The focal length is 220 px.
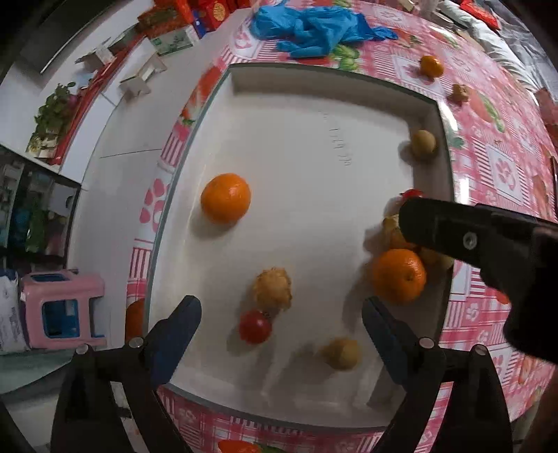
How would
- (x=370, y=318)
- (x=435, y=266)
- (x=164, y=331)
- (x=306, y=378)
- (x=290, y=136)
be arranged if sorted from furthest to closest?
(x=290, y=136) > (x=306, y=378) > (x=435, y=266) > (x=370, y=318) > (x=164, y=331)

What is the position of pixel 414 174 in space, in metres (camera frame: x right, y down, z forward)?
(0.118, -0.057, 0.158)

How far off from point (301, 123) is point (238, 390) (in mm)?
237

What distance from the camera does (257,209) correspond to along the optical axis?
0.164 meters

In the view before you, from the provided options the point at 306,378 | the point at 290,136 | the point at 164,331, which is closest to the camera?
the point at 164,331

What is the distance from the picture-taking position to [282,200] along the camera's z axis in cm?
16.4

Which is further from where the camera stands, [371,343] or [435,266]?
[371,343]

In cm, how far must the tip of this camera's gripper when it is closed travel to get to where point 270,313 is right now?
3.0

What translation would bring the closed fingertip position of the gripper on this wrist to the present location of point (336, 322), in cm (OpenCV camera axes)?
(4.1, 2.7, 1.6)

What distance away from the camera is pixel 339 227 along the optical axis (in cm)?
15.7

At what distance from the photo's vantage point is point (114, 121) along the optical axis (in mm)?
929

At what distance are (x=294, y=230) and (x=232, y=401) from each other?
148mm

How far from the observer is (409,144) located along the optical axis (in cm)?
16.3

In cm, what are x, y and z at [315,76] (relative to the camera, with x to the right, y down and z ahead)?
(3.1, -15.2, 15.8)

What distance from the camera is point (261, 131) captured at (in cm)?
17.5

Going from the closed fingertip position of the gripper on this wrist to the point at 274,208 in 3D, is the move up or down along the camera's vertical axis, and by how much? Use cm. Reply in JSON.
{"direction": "up", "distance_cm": 5.7}

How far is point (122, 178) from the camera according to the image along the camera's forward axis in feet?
2.768

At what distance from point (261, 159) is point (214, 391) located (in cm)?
19.9

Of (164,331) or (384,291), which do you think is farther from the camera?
(384,291)

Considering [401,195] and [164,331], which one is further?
[401,195]

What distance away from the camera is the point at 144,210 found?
0.139 meters

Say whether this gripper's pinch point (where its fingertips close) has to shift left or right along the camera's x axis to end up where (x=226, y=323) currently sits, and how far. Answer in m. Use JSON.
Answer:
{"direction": "left", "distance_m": 0.042}

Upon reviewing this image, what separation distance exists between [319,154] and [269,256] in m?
0.092

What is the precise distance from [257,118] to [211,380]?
0.238m

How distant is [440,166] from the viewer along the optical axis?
13.8 cm

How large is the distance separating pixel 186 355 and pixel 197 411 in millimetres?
66

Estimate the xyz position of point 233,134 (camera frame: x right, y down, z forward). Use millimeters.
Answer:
(-44, -95, 178)
